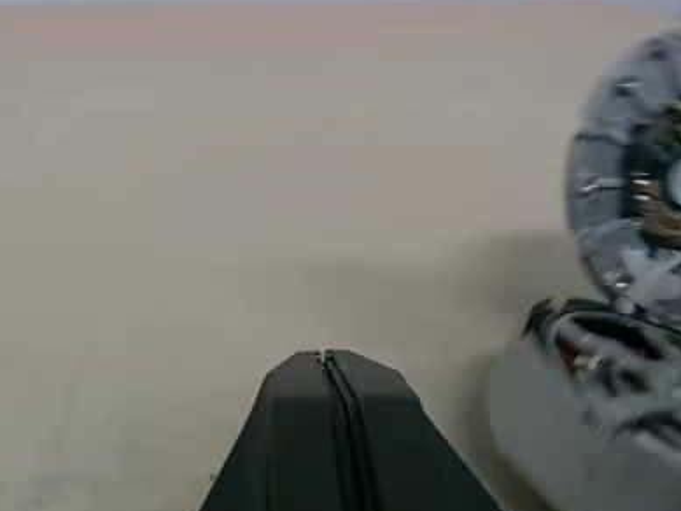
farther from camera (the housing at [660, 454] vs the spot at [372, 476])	the housing at [660, 454]
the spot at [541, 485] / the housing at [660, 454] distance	27 millimeters
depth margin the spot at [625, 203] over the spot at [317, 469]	124 millimeters
